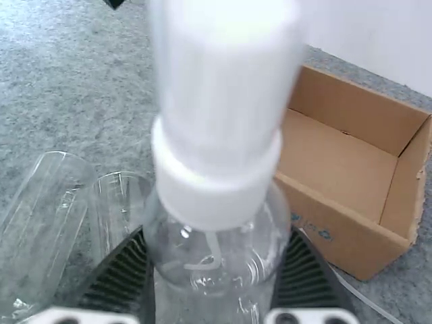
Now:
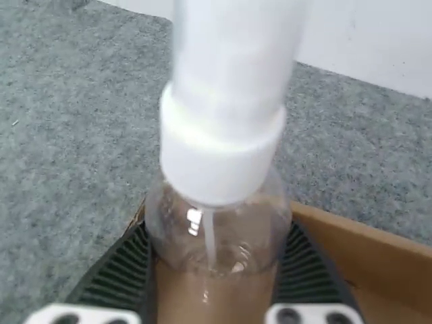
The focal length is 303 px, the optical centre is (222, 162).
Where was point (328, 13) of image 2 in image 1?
[360, 20]
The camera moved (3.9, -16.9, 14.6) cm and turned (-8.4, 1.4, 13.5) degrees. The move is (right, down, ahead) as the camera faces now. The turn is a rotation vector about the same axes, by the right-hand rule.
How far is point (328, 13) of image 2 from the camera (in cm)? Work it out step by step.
Same point in image 1: (360, 20)
Lens distortion: small
Without the rotation = (360, 20) rotated by (8.4, -1.4, -13.5) degrees = (318, -68)
Parallax in y = -68 - 13 = -81 px
Pixels from centre = -68 - 162 = -230 px
Depth = (focal length * move down - pixels from centre * move ahead) / parallax = (303 * (-16.9) - (-230) * 14.6) / (-81) = (-5120.7 - (-3358)) / (-81) = -1762.7 / (-81) = 21.8 cm
